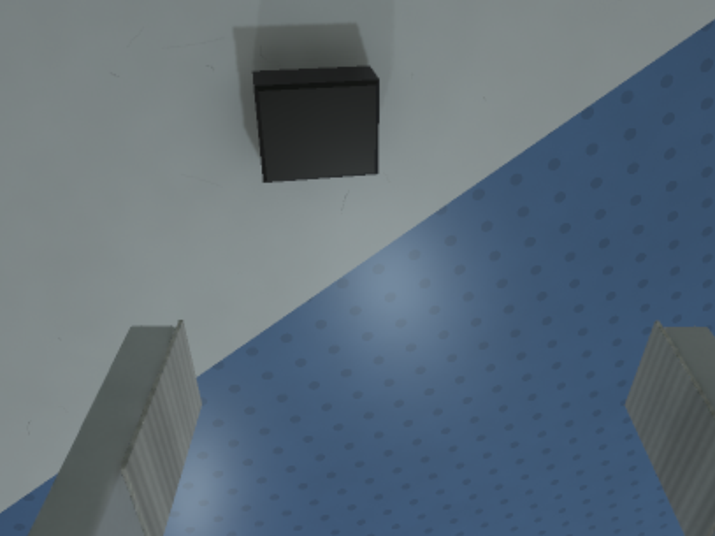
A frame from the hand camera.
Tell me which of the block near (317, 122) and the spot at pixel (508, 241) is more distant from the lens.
Of the block near (317, 122) and the spot at pixel (508, 241), the one with the larger depth is the spot at pixel (508, 241).
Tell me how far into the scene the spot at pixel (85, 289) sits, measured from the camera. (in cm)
From the lens, the spot at pixel (85, 289) is about 25.2 cm away.
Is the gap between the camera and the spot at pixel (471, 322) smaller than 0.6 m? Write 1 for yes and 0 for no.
1
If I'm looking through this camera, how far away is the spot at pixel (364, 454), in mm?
Measured from the camera, the spot at pixel (364, 454) is 342 mm away.
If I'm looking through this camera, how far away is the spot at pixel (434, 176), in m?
The range from the camera to the spot at pixel (434, 176) is 0.251 m.
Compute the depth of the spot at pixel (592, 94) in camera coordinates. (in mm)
The spot at pixel (592, 94) sits 242 mm from the camera.
